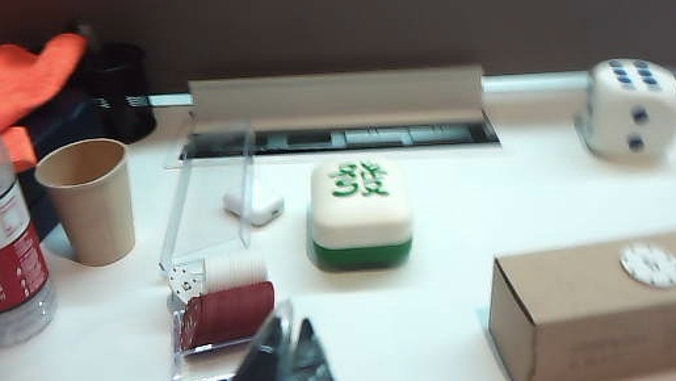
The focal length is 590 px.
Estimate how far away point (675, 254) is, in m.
0.421
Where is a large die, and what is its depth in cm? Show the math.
Pixel: (630, 118)
Edges: (620, 158), (644, 60)
Span in pixels = √((644 − 620)² + (158 − 60)²) = 101 px
Physical span ≈ 11.4 cm
Distance = focal length × physical span / span in pixels = 590 × 11.4 / 101 = 66.6 cm
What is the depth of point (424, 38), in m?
0.766
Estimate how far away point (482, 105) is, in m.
0.769
